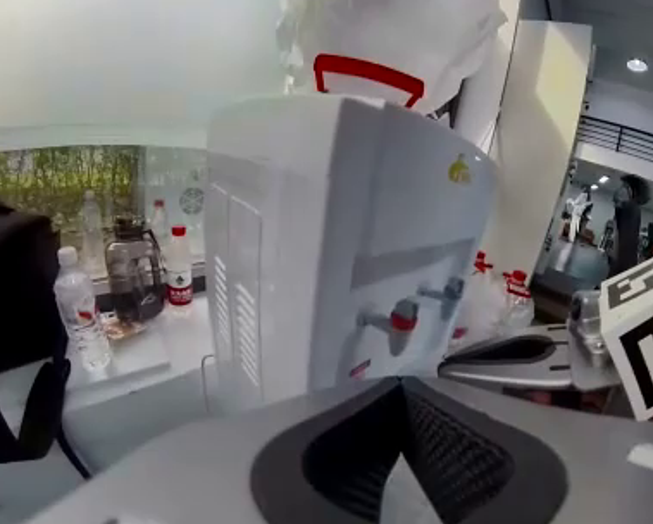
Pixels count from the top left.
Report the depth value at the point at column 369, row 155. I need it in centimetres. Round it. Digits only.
15
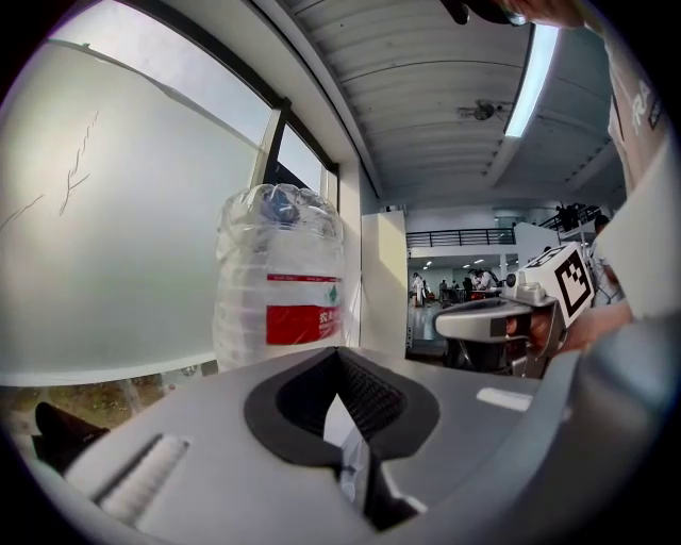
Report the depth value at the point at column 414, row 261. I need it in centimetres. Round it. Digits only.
570
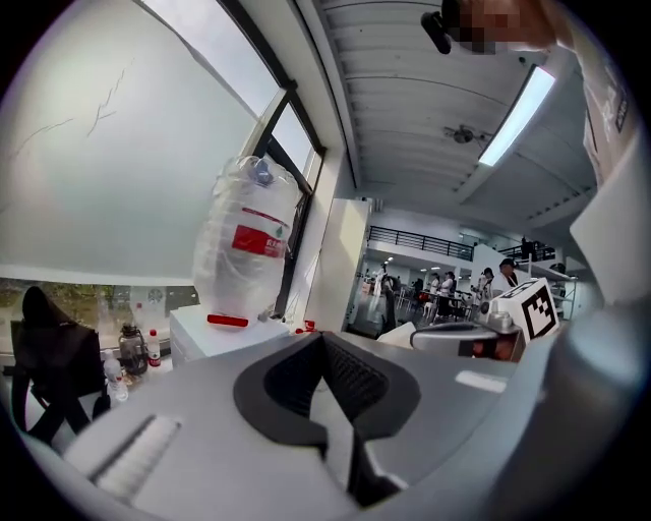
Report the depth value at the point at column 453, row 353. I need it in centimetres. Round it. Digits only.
13
